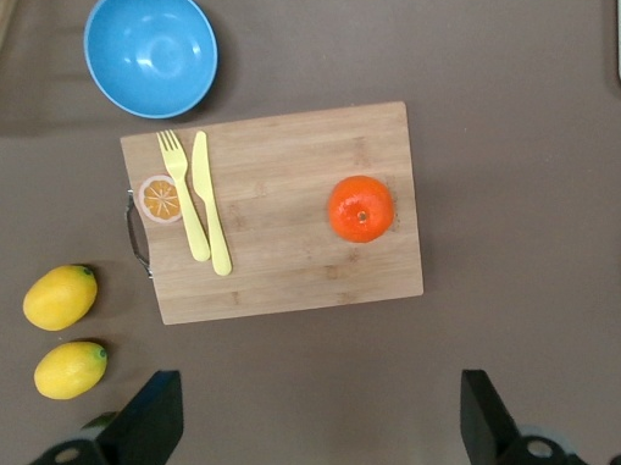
I can touch the orange located at (x=361, y=208) with my fingertips by moving 19 millimetres right, 26 millimetres up and 341 millimetres forward.
